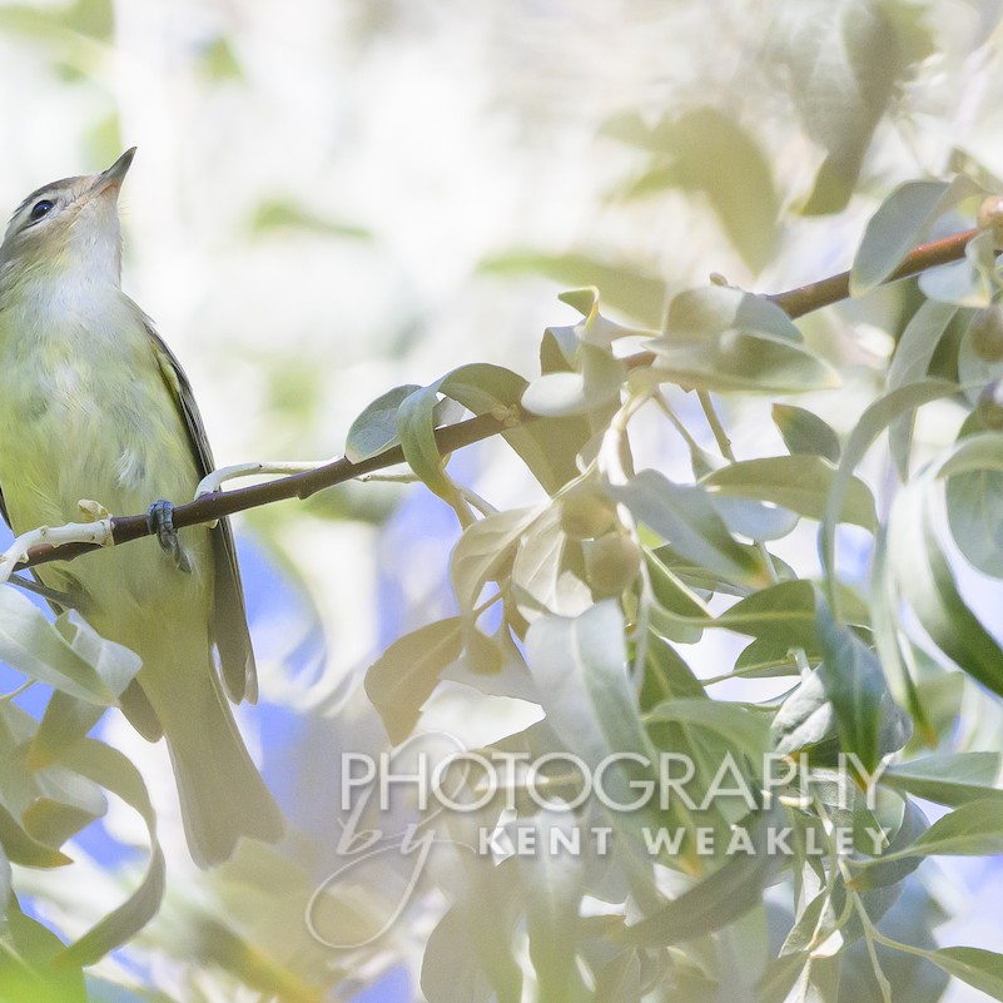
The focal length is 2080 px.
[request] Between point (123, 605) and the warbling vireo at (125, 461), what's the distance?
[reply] 0.019 m
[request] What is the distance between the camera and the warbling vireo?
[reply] 0.248 m
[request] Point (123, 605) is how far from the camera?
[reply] 0.255 m
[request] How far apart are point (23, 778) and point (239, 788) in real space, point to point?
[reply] 0.075 m
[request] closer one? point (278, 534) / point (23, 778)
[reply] point (23, 778)
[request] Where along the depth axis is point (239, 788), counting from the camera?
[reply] 0.240 m
